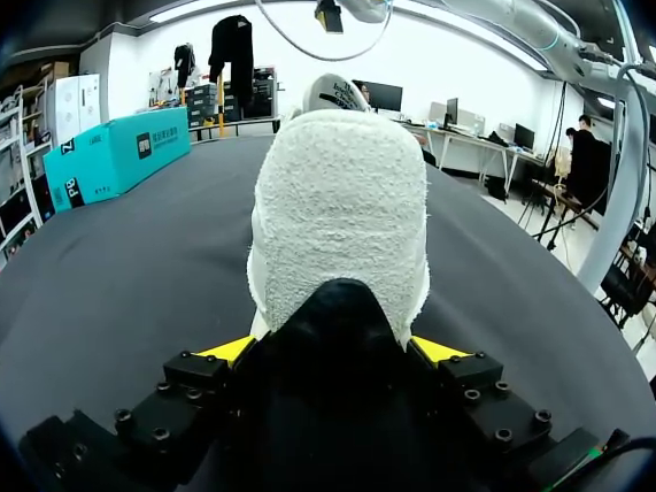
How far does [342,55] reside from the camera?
2.40 m

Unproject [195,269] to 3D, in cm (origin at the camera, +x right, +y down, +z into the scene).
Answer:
(-10.9, 1.9, 17.9)

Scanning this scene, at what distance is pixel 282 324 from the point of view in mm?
92

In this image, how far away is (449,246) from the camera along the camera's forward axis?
223 mm

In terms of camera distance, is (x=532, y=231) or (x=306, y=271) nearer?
(x=306, y=271)

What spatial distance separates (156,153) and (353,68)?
3.00 metres

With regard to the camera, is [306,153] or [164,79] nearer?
[306,153]

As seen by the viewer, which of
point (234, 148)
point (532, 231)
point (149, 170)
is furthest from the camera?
point (532, 231)

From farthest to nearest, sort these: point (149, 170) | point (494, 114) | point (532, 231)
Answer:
1. point (494, 114)
2. point (532, 231)
3. point (149, 170)

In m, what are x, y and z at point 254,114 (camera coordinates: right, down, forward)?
(-0.835, -1.479, 2.360)

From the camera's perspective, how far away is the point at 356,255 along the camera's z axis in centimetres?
8.6

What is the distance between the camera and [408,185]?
0.265ft

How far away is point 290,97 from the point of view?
8.646 ft

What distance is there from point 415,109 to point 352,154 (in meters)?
3.57

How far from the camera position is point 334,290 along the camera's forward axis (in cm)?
8.4

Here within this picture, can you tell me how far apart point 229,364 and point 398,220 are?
8.0cm

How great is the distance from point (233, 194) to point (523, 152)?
4.33 metres

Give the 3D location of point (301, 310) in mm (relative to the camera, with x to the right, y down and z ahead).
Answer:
(-10, 24, 86)

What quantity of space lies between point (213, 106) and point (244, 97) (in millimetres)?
596

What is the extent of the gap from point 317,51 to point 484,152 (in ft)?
9.58

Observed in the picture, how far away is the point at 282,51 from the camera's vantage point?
2.29m

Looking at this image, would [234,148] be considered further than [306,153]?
Yes

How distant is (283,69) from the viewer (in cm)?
243.8
